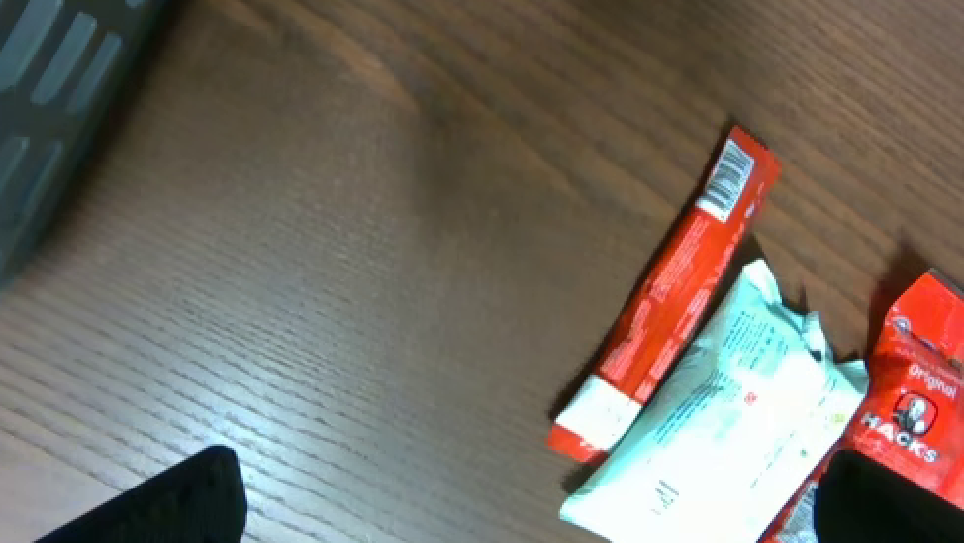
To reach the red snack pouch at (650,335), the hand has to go right.
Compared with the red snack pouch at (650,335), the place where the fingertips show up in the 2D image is lower.
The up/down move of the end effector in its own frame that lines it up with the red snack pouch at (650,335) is 0.075 m down.
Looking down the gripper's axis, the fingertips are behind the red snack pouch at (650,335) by 0.156 m.
